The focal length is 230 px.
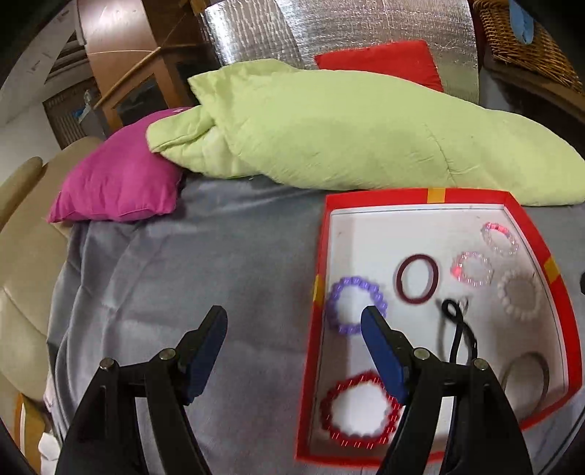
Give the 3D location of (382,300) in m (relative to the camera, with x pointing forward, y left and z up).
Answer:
(0.182, -0.079, -0.043)

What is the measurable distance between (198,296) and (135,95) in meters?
0.83

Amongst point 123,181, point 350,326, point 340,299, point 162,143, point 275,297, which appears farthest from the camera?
point 123,181

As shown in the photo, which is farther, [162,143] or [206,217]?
[206,217]

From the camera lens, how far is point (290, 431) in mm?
134

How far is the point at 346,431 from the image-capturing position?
0.12 metres

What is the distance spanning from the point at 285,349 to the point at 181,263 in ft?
0.70

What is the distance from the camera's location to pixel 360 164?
25.1 centimetres

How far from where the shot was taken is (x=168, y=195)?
1.137ft

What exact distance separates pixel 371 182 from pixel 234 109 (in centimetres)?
21.0

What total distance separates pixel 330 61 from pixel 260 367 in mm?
840

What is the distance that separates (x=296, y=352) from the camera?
18.2cm

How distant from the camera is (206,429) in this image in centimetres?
14.2

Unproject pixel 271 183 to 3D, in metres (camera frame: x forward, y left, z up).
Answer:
(0.349, 0.032, 0.109)

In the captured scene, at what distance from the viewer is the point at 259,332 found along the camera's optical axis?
20.3 cm

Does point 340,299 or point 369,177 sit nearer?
point 340,299

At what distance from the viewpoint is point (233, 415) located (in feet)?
0.49

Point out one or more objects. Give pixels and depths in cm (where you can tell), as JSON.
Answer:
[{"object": "thin ring", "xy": [527, 376]}, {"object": "purple bead bracelet", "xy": [338, 292]}, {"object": "red bead bracelet", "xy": [331, 406]}, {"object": "magenta pillow", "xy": [117, 183], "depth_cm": 33.1}, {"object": "red box", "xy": [435, 196], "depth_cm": 22.8}, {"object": "grey blanket", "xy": [219, 263], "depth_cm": 28.5}]
